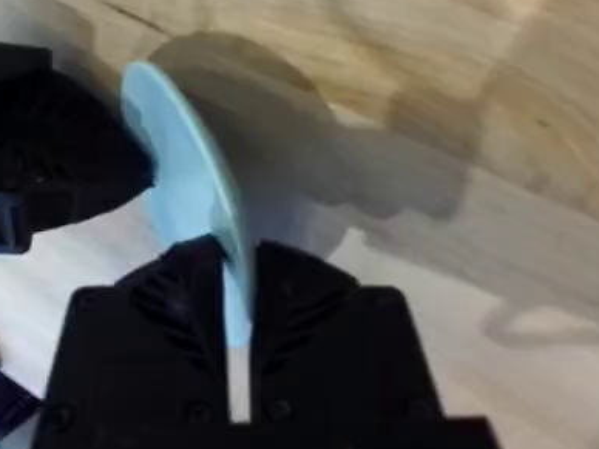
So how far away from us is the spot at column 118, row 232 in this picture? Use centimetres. 30.1cm.
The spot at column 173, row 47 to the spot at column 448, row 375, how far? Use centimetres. The distance is about 17.6cm.
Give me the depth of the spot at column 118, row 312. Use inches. It's roughly 5.5in from the lens.
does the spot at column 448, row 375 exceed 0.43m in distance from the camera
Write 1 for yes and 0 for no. 0
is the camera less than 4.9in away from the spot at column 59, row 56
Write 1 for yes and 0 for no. 0
